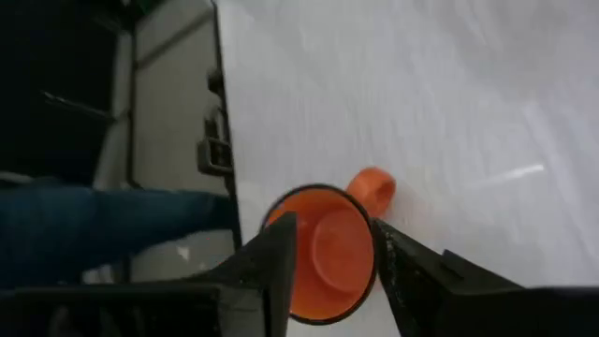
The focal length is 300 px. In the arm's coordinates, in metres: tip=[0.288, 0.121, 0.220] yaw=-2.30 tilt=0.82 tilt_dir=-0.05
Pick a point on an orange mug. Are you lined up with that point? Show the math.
Orange mug: at (335, 266)
Spot straight below the gripper: (442, 236)
Gap right in the picture ≈ -0.104 m
Gap up in the picture ≈ -0.030 m
Picture right, in the arm's axes = (cos(yaw), sin(yaw)) = (cos(-2.30), sin(-2.30)) = (-0.666, -0.746)
Picture up, in the arm's axes = (-sin(yaw), cos(yaw)) = (0.746, -0.666)
Move = gap right · picture right + gap up · picture up = -0.104 · (-0.666, -0.746) + (-0.030) · (0.746, -0.666) = (0.047, 0.098) m
Goal = tip + move = (0.288, 0.121) + (0.047, 0.098) = (0.335, 0.219) m
Length of the move = √(0.047² + 0.098²) = 0.109 m
Lined up (within 0.02 m)? 0.109 ≥ 0.02, so no
